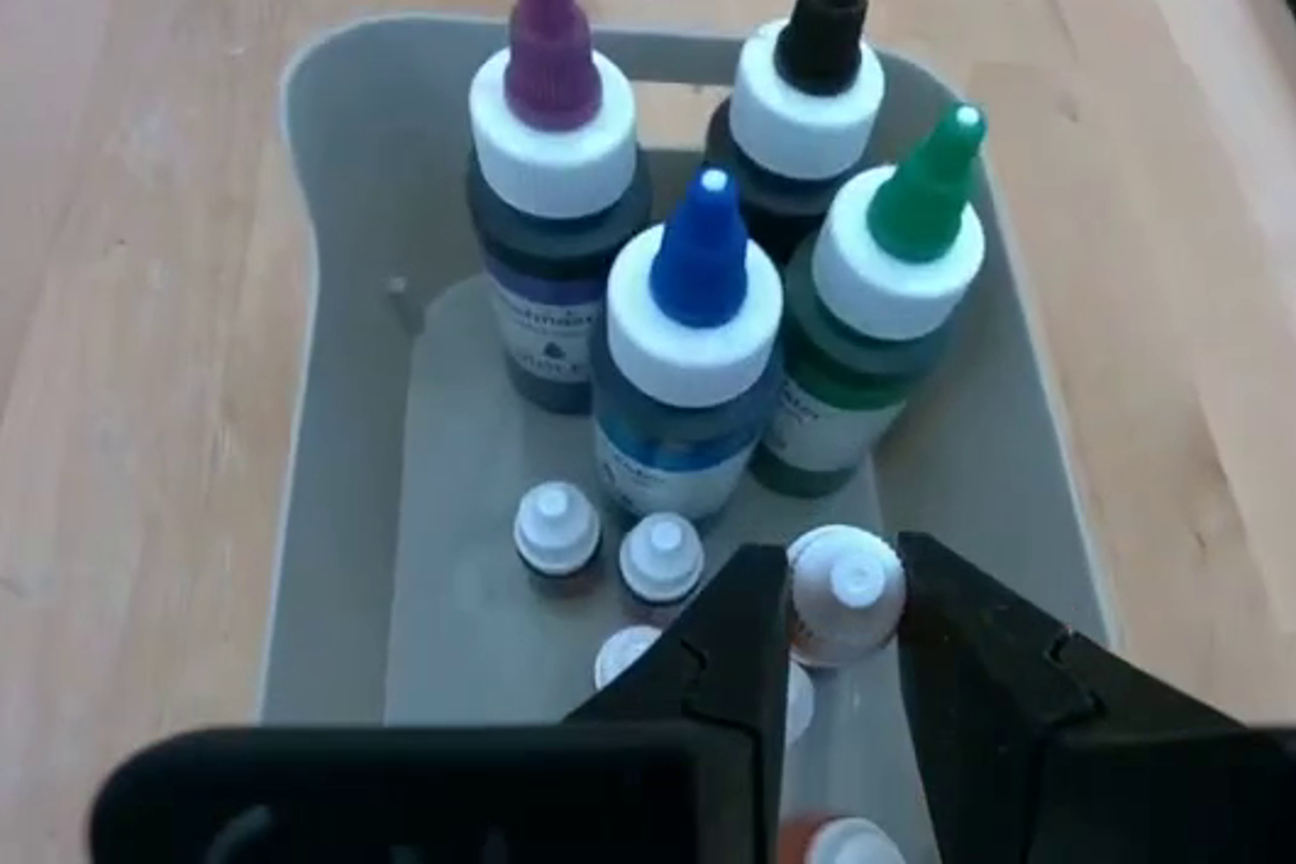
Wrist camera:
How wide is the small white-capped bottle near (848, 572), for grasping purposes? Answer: About 1.2 cm across.
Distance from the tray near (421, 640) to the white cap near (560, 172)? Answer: Close to 11.7 cm.
